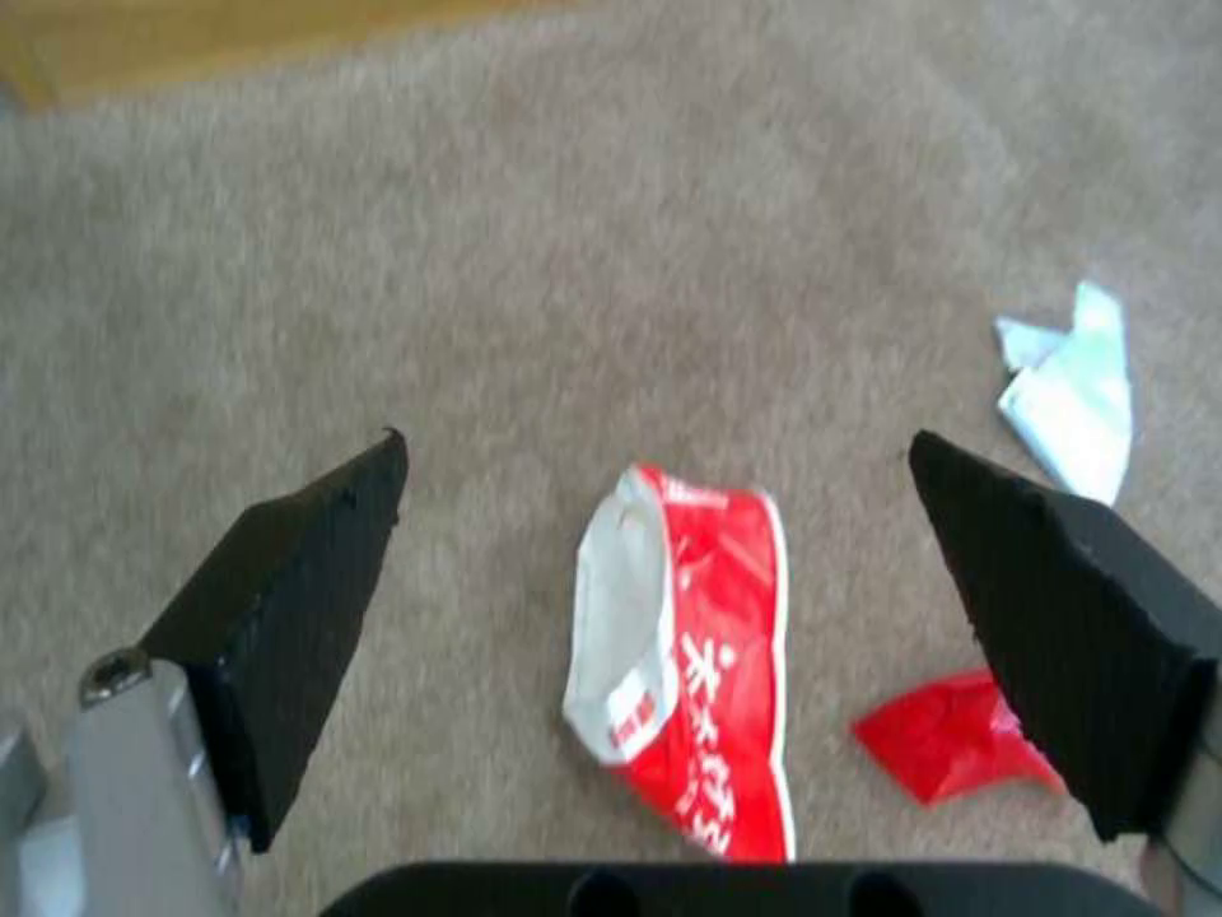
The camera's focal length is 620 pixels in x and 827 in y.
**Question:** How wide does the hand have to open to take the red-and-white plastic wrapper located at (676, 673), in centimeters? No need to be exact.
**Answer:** 11

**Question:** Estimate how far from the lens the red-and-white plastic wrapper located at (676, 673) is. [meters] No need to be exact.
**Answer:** 0.25

